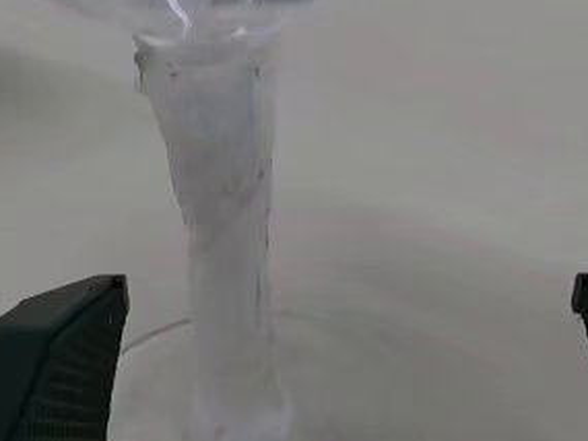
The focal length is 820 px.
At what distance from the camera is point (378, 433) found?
143mm

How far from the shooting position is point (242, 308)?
12.7cm

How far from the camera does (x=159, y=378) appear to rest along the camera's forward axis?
15.3 cm

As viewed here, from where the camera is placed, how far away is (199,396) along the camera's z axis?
143mm

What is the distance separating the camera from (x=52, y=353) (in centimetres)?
7.3

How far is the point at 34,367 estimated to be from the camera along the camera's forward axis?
7.0cm

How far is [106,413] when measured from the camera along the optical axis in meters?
0.094
